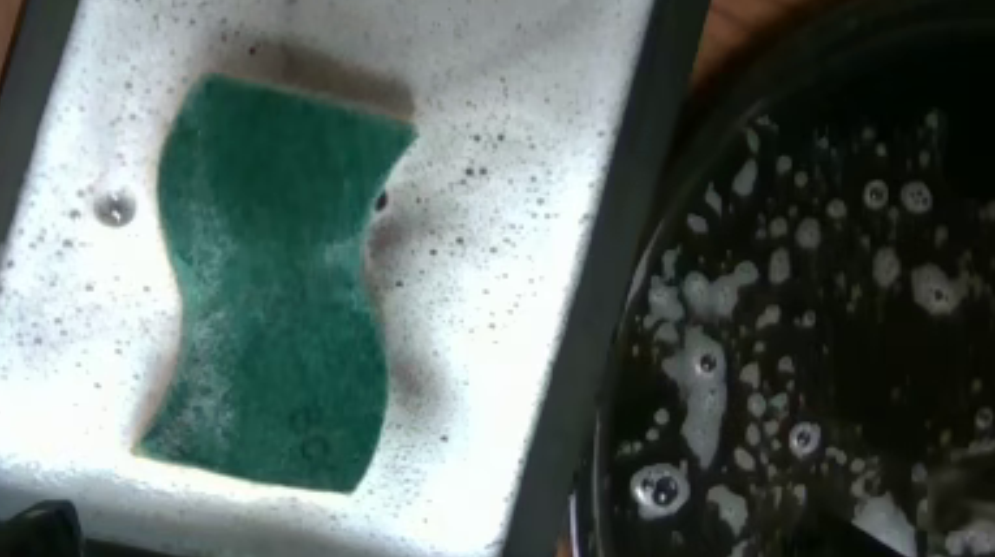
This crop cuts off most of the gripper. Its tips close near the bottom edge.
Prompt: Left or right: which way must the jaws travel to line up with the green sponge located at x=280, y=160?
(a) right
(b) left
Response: b

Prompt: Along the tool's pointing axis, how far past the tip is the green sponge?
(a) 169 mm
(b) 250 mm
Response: a

